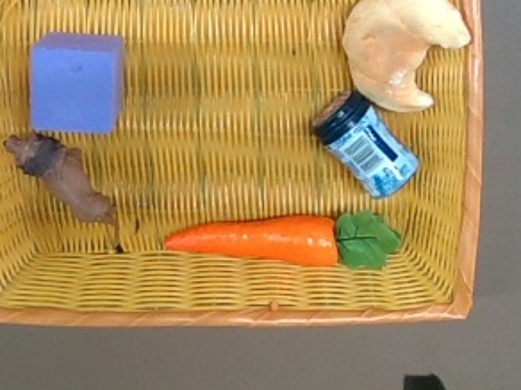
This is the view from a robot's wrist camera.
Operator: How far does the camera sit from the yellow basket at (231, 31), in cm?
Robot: 54.4 cm
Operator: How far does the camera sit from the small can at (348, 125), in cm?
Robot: 52.0 cm
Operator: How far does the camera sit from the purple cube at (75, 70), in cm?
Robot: 49.7 cm
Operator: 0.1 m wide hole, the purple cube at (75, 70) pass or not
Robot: Yes
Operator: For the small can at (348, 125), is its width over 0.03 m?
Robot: Yes
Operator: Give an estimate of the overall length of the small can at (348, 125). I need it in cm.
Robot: 8.1 cm
